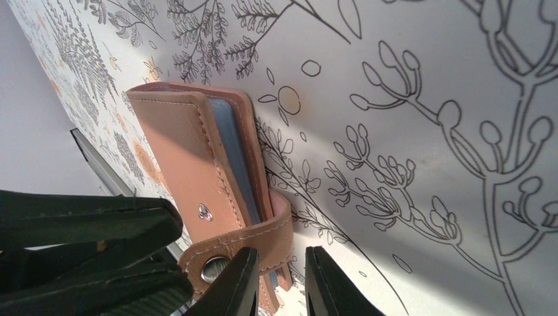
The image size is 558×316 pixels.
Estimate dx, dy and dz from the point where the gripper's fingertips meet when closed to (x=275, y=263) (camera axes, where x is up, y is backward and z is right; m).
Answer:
(-0.006, -0.015, -0.004)

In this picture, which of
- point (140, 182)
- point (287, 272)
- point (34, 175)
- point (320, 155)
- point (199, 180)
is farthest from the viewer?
point (34, 175)

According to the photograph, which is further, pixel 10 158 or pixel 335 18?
pixel 10 158

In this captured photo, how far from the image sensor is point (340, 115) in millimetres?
74

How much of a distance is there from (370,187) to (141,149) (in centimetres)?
21.3

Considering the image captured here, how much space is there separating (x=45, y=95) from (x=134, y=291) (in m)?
0.583

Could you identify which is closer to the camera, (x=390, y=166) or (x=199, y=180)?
(x=390, y=166)

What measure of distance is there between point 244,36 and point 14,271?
0.107m

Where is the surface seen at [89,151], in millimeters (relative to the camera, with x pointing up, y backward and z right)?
(17, -501, -342)

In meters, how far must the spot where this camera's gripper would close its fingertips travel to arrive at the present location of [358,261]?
0.025

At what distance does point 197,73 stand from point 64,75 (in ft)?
1.061

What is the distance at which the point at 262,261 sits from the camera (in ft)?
0.347

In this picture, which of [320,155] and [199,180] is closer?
[320,155]

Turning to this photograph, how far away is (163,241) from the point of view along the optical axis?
0.094 metres

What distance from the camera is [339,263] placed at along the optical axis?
0.105 metres

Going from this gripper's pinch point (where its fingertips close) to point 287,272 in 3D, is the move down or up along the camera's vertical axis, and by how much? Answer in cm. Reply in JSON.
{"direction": "down", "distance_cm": 1.9}

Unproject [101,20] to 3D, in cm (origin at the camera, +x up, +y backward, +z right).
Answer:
(8.3, -16.5, -10.6)

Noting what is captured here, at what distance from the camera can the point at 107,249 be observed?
9.2 cm

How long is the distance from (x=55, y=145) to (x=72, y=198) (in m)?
0.598

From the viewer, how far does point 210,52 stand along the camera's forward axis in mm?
101

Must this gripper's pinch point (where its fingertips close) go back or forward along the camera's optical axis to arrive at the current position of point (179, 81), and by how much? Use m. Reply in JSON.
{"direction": "forward", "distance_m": 0.034}

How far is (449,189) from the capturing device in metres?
0.062

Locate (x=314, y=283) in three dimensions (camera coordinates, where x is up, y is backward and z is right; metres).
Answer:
(-0.032, -0.074, 0.009)

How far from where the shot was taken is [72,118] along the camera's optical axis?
479 mm

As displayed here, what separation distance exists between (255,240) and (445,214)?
6.1 cm

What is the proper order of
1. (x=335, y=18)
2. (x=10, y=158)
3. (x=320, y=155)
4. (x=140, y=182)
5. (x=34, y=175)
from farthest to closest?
1. (x=34, y=175)
2. (x=10, y=158)
3. (x=140, y=182)
4. (x=320, y=155)
5. (x=335, y=18)

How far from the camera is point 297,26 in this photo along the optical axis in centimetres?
7.0
